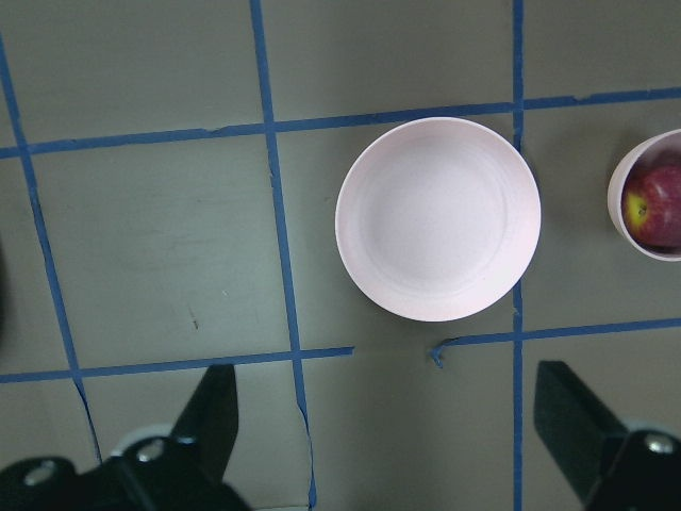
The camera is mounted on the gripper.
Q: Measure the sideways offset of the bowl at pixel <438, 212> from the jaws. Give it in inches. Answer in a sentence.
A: Seen from the wrist camera, the bowl at pixel <438, 212> is offset from the fingertips by 3 inches right.
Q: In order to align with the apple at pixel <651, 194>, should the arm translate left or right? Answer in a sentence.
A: With the gripper as reference, the apple at pixel <651, 194> sits to the right.
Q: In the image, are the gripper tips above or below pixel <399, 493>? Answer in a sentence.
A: In the image, the gripper tips are above pixel <399, 493>.
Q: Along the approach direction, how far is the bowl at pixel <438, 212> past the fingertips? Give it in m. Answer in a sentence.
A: Along where the gripper points, the separation between its tips and the bowl at pixel <438, 212> is 0.35 metres.
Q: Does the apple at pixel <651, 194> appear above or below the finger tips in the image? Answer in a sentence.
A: In the image, the apple at pixel <651, 194> is above the finger tips.
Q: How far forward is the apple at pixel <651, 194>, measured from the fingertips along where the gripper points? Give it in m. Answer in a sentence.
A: The gripper's remaining advance to be level with the apple at pixel <651, 194> is 0.31 metres.
